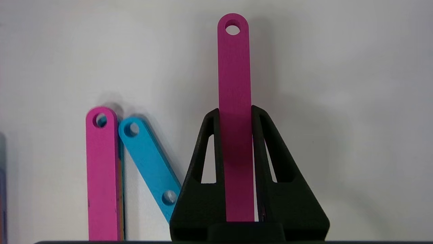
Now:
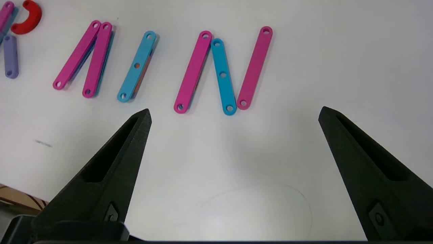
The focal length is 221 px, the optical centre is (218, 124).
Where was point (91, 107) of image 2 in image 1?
out of view
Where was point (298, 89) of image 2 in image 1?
[327, 184]
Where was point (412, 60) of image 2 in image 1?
out of view
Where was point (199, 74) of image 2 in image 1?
[119, 207]
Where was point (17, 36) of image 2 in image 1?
out of view
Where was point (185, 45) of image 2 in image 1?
[69, 142]
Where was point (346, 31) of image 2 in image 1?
[392, 29]
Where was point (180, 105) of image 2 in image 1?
out of view
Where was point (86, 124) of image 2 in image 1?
out of view
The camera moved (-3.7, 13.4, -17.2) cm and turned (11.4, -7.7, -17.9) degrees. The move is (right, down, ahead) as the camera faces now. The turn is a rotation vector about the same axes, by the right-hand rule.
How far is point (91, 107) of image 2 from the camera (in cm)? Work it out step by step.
Same point in image 1: out of view, so can't triangulate
Depth ≈ 33.6 cm
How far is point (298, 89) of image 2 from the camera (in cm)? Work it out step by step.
Same point in image 1: (327, 184)
Lens distortion: small
With the camera's turn undone = (327, 184) rotated by (-11.4, 7.7, 17.9) degrees = (343, 284)
Shift in y = 284 - 89 = 195 px
Pixels from centre = 284 - 124 = 160 px
Depth = (focal length * move down - pixels from centre * move ahead) / shift = (221 * 13.4 - 160 * (-17.2)) / 195 = (2961.4 - (-2752)) / 195 = 5713.4 / 195 = 29.3 cm
